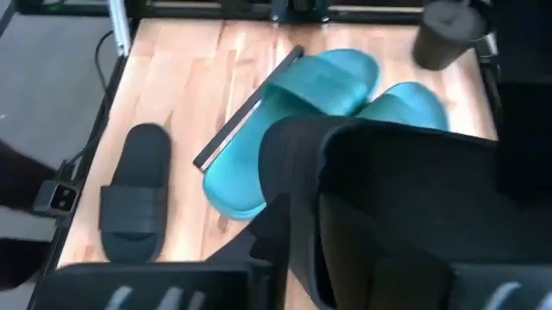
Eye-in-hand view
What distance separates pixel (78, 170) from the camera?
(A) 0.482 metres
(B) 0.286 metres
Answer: (A)
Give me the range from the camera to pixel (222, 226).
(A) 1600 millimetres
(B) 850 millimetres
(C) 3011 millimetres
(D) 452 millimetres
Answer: (D)
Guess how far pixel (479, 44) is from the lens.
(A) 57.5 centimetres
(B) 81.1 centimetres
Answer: (A)
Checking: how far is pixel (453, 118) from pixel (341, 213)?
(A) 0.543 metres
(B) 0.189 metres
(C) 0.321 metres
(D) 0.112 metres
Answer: (A)
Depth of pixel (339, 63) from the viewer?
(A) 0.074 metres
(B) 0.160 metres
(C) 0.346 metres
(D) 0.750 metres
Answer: (C)
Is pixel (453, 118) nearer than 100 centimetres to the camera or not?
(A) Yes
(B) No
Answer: (A)
